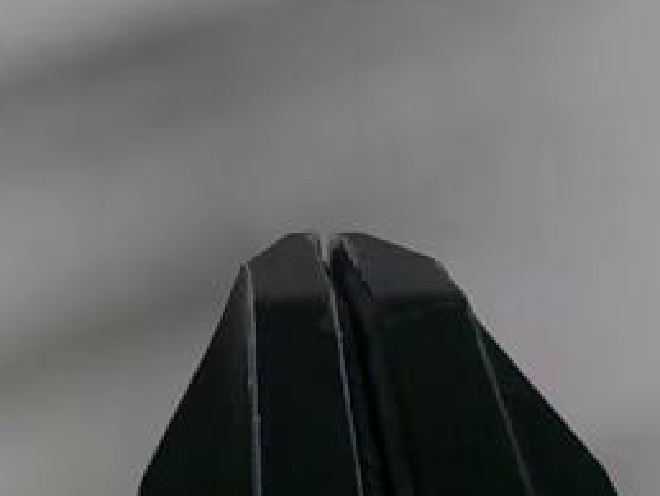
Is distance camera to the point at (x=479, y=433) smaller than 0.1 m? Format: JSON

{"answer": true}

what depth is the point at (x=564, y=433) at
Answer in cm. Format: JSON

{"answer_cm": 6.9}

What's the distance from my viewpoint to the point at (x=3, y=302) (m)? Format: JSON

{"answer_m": 0.153}

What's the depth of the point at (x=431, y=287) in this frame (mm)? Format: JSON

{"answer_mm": 79}

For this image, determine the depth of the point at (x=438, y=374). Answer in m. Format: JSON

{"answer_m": 0.070}

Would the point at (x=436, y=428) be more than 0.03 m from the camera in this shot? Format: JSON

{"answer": true}

